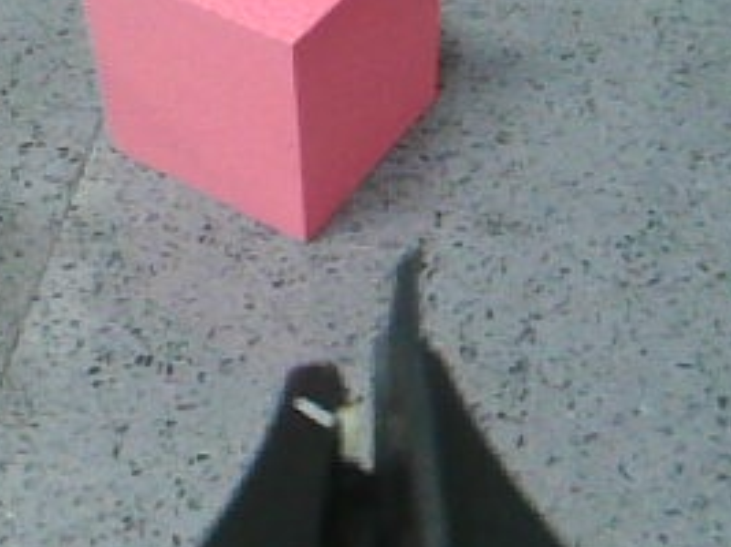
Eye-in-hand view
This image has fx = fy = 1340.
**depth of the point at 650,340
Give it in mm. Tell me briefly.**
It's 296 millimeters away.

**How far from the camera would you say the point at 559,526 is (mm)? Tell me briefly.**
The depth is 268 millimeters.

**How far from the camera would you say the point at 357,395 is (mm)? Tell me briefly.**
Around 282 millimeters.

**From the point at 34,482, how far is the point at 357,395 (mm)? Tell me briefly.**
roughly 66 millimeters

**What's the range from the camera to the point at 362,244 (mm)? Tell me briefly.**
The point at 362,244 sits about 314 millimeters away.

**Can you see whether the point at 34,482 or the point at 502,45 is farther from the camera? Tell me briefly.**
The point at 502,45.

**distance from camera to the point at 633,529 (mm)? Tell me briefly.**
268 millimeters or so.

